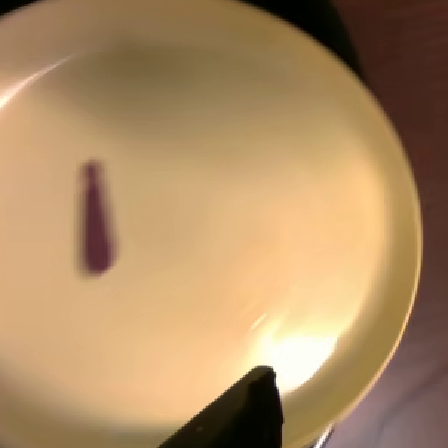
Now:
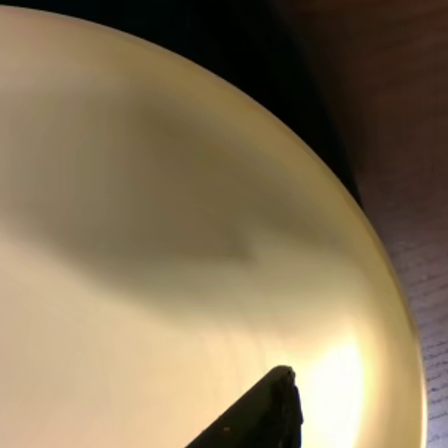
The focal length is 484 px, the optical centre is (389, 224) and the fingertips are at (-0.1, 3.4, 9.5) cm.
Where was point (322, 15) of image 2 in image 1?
[348, 11]
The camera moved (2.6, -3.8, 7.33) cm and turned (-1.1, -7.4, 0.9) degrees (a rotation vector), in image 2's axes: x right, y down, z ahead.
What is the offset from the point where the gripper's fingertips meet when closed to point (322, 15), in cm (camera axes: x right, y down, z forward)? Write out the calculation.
In image 1: (348, 11)
Lens distortion: small
Without the rotation = (348, 11) rotated by (1.1, 7.4, -0.9) degrees = (407, 1)
Disparity in x = 407 - 322 = 85 px
Pixels from centre = 407 - 389 = 18 px
Depth = (focal length × move right - pixels from centre × move ahead) / disparity = (484 × 2.6 - 18 × 7.33) / 85 = (1258.4 - 131.94) / 85 = 1126.46 / 85 = 13.3 cm
Right of the camera = (x - centre x) × depth / focal length = (322 - 389) × 13.3 / 484 = -1.8 cm
Down from the camera = (y - centre y) × depth / focal length = (15 - 224) × 13.3 / 484 = -5.7 cm
From the fingertips = (right, down, depth) - fingertips = (-1.8, -5.7, 13.3) - (-0.1, 3.4, 9.5) = (-1.7, -9.1, 3.8) cm
Between the fingers? no
